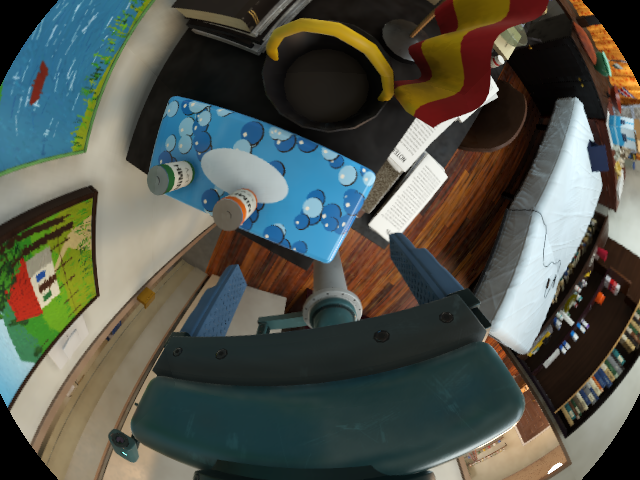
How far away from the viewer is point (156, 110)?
0.613 feet

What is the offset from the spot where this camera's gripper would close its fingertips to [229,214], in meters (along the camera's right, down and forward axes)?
(-0.064, -0.035, 0.000)

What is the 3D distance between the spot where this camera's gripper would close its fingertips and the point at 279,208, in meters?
0.08

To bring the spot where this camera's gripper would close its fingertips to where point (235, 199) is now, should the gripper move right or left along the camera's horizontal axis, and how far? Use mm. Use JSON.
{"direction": "left", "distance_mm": 61}

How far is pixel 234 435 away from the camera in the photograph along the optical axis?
32 mm

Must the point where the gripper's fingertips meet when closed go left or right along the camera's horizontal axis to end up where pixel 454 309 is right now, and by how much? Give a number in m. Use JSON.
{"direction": "right", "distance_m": 0.046}

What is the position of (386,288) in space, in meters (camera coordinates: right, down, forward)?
(0.554, 0.404, 1.694)

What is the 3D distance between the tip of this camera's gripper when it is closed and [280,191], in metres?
0.08

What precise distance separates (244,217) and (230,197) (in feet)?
0.06

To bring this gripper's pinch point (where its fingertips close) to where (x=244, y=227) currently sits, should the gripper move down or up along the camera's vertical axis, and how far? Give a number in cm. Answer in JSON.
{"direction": "up", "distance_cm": 2.8}

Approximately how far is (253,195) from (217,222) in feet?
0.15

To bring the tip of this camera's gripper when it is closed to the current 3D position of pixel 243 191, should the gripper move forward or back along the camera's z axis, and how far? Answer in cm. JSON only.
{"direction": "forward", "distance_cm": 2.8}

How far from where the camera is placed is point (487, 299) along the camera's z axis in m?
0.92

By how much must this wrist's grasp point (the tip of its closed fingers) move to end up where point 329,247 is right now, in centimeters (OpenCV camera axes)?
(1.4, -0.8, 6.8)

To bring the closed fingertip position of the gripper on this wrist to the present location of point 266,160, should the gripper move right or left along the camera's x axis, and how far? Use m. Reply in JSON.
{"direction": "left", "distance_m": 0.045}

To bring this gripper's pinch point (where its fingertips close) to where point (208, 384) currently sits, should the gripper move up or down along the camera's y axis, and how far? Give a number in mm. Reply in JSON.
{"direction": "down", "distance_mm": 27}

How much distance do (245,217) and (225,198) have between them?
2.3cm

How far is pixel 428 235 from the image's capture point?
1.51m

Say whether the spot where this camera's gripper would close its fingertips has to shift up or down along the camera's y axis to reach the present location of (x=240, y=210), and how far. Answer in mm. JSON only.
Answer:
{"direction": "up", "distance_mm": 38}

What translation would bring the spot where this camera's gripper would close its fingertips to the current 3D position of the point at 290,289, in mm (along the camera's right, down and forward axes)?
(-232, 381, 1520)
